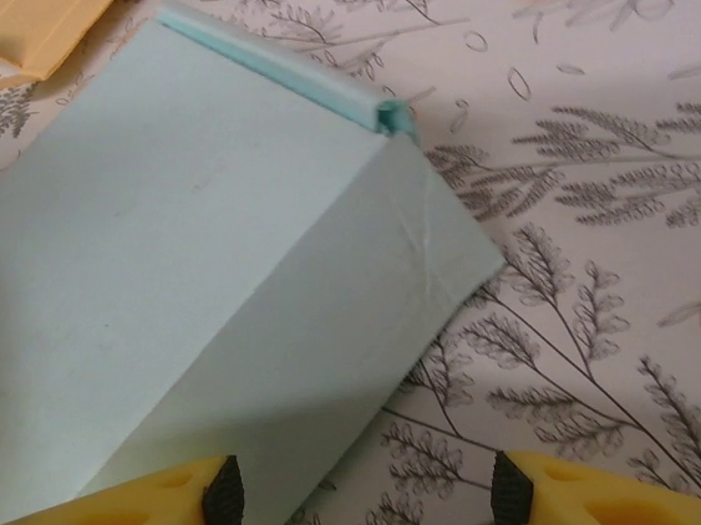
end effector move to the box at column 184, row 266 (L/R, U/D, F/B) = 0.036 meters left, 0.035 meters up and 0.020 meters forward.
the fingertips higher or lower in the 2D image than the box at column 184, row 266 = Lower.
